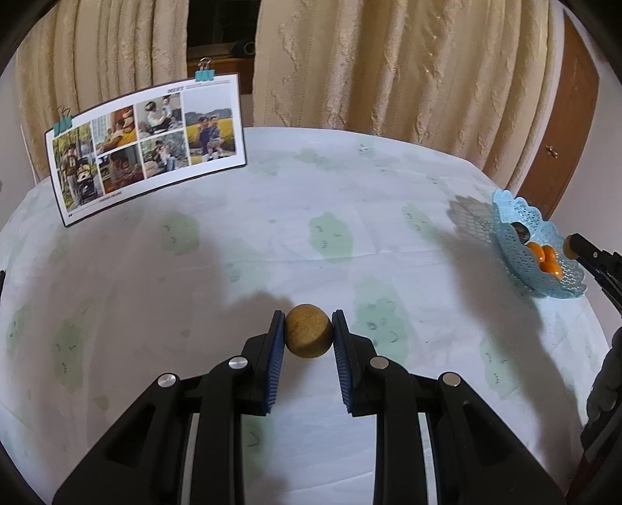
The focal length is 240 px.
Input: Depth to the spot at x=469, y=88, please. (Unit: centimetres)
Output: about 53.1 centimetres
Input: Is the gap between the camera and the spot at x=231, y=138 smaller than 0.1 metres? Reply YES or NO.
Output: NO
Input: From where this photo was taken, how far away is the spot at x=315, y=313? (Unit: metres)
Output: about 0.113 metres
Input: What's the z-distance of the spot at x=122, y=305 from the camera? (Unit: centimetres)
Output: about 15.3 centimetres
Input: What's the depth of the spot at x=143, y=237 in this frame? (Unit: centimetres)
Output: about 20.8 centimetres
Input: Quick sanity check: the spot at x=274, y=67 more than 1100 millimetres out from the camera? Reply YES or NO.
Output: NO
